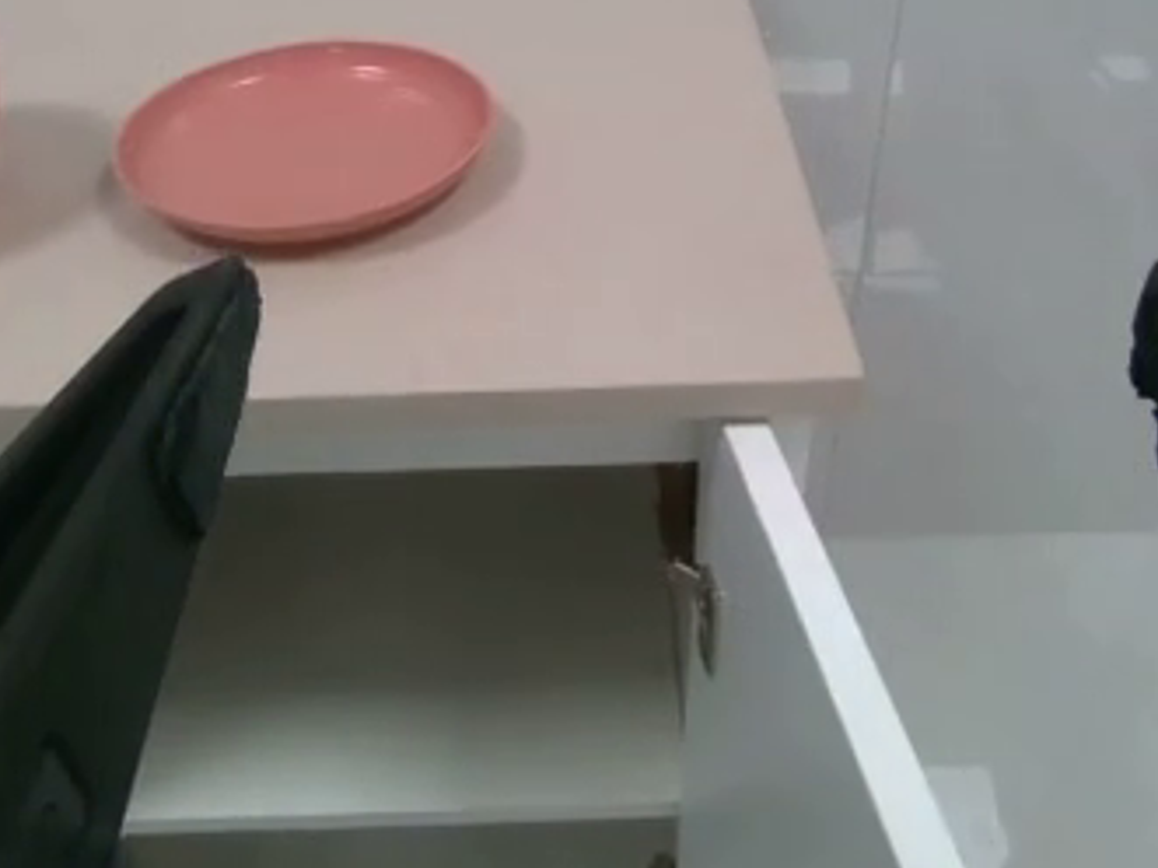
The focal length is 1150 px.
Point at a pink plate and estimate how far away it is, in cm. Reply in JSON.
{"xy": [299, 145], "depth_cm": 53.4}
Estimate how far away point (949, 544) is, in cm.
127.6
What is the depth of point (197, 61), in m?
0.61
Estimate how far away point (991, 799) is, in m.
1.05
